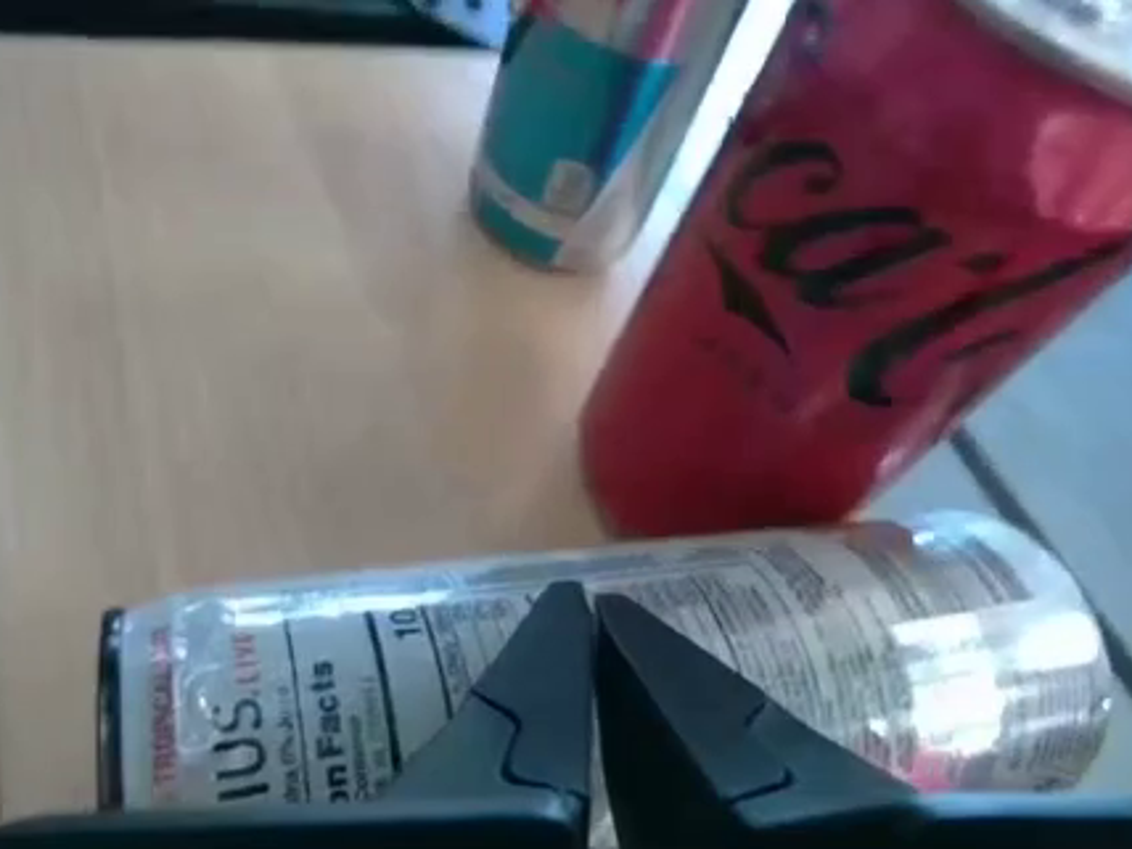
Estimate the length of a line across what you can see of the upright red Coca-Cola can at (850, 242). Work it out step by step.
Real size ≈ 5.8 cm
Edge pixels: (709, 169), (1042, 342)
Size in the image = √((1042 − 709)² + (342 − 169)²) = 375 px
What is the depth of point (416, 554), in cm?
18.0
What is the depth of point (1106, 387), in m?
1.983
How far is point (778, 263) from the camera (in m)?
0.130
